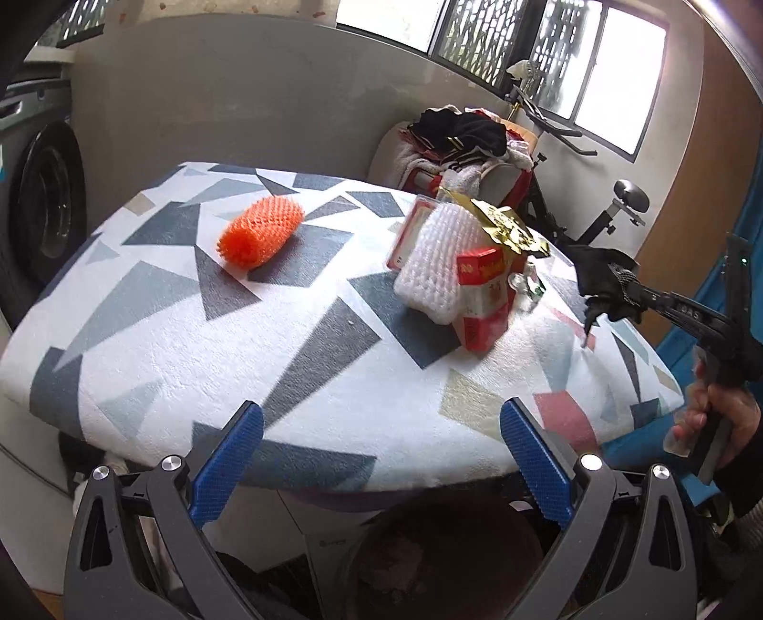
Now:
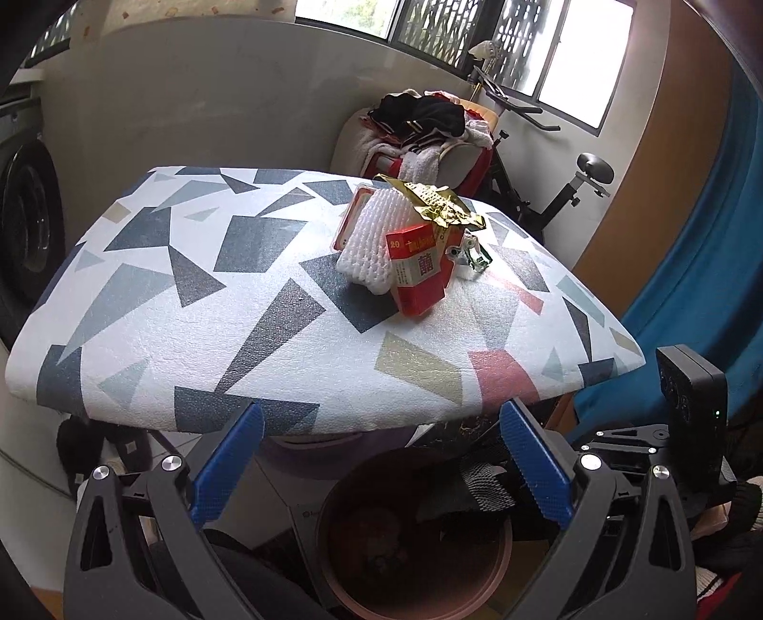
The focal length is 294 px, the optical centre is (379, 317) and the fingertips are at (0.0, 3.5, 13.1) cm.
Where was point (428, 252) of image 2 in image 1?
[498, 279]
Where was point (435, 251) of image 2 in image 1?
[503, 278]
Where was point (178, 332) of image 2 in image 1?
[200, 351]
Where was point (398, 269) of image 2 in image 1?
[467, 297]
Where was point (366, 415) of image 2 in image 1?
[429, 469]
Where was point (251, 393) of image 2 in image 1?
[290, 438]
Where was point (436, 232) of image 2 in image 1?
[505, 257]
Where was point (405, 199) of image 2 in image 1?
[472, 217]
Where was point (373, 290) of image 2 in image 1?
[436, 319]
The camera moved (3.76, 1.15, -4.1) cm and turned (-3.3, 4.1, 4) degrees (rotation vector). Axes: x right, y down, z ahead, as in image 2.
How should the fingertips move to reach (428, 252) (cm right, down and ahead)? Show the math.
Same point in image 1: (498, 279)
Lens distortion: too large to triangulate
Depth by eye ~ 30.7 cm
Right of the camera ~ 5.3 cm
Down from the camera ~ -7.0 cm
Offset = (right, down, depth) - fingertips = (5.3, -7.0, 30.7) - (0.0, 3.5, 13.1) = (5.3, -10.5, 17.6) cm
Between the fingers? no
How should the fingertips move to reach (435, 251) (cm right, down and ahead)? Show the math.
Same point in image 1: (503, 278)
Lens distortion: too large to triangulate
Depth by eye ~ 31.7 cm
Right of the camera ~ 6.2 cm
Down from the camera ~ -7.4 cm
Offset = (right, down, depth) - fingertips = (6.2, -7.4, 31.7) - (0.0, 3.5, 13.1) = (6.2, -10.9, 18.6) cm
Between the fingers? no
